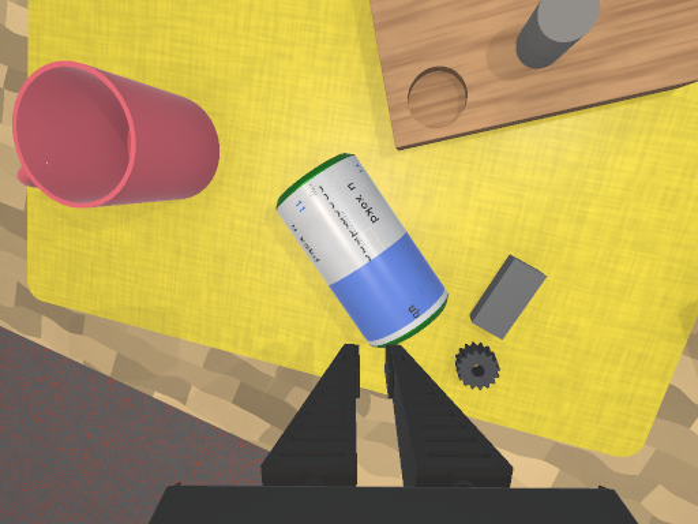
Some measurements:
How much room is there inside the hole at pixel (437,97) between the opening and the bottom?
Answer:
1.3 centimeters
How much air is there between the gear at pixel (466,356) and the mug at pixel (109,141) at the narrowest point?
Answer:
23.8 centimeters
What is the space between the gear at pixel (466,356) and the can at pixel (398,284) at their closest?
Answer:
4.6 centimeters
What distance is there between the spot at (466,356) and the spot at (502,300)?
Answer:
5.0 centimeters
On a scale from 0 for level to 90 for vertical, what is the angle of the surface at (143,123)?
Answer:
90°
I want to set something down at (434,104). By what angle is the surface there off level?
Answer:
0°
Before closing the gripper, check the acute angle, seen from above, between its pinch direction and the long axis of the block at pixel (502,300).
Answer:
62°
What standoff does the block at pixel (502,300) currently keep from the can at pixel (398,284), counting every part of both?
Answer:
2.8 centimeters
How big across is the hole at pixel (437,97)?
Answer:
3.7 centimeters
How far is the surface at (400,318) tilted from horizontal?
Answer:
5°
